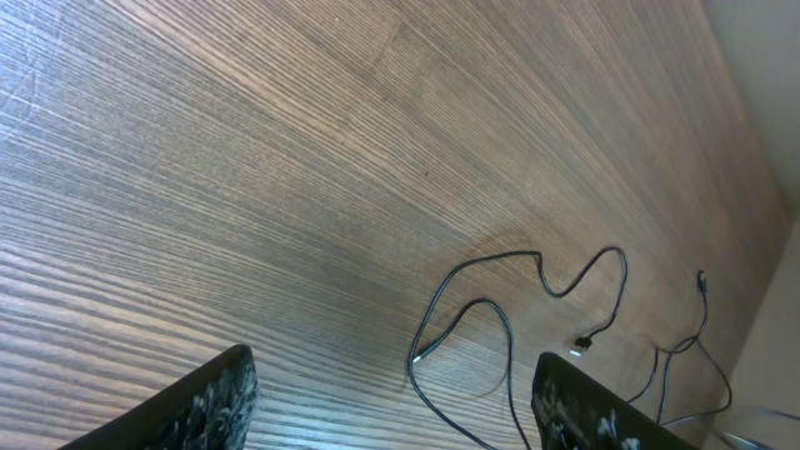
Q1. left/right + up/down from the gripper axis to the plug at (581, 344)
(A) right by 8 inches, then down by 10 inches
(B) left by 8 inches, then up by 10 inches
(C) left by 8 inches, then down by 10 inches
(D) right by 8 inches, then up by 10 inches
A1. (A) right by 8 inches, then down by 10 inches

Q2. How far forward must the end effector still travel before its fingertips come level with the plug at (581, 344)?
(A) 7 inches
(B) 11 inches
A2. (B) 11 inches

